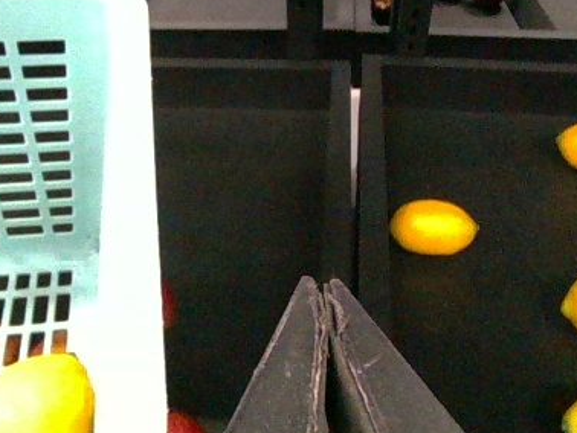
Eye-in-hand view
A string stretched from point [330, 392] to point [367, 54] would measure 87.7 cm.
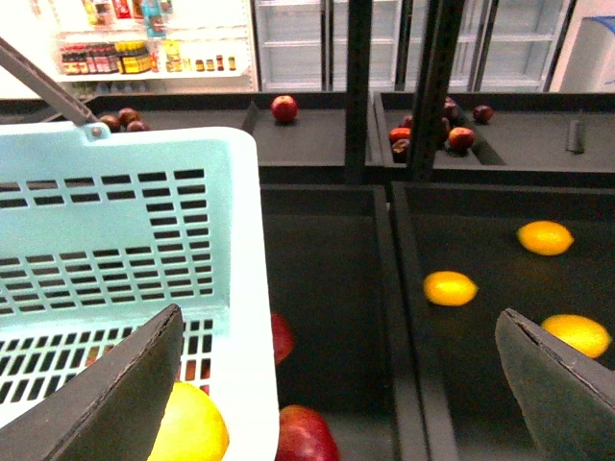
A string stretched from the light teal slotted plastic basket at [236, 287] to the oval yellow-orange mango at [449, 287] would measure 48.3 cm.
